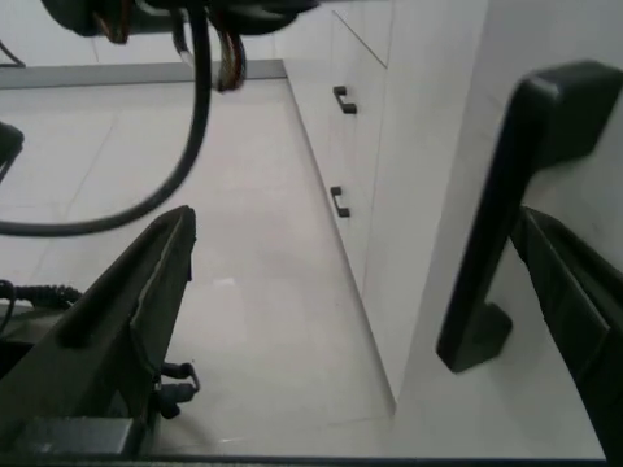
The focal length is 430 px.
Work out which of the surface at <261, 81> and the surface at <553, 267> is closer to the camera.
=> surface at <553, 267>
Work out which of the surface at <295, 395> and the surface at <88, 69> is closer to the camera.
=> surface at <295, 395>
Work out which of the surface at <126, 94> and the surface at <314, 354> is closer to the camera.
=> surface at <314, 354>
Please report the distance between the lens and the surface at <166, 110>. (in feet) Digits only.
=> 5.9
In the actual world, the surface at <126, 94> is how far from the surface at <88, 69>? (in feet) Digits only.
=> 0.7
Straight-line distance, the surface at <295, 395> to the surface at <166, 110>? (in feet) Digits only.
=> 4.7
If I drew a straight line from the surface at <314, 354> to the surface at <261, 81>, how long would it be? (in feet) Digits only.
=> 5.0
